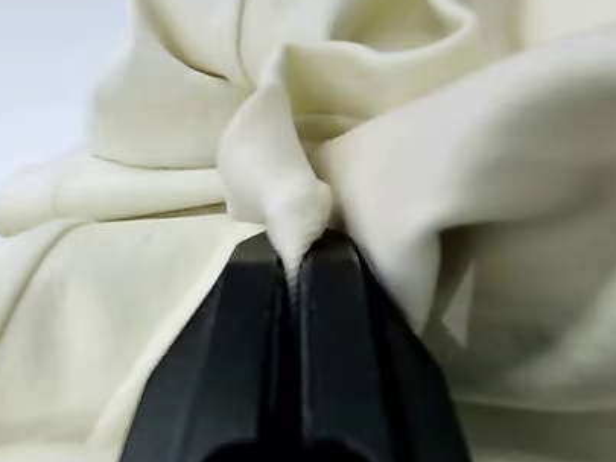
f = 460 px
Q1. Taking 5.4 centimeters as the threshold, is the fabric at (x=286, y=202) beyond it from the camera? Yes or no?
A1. Yes

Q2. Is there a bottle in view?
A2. No, there's no bottle.

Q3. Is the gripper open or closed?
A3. The gripper is closed, pinching some material between its fingers.

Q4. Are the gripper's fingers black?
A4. Yes, they're black.

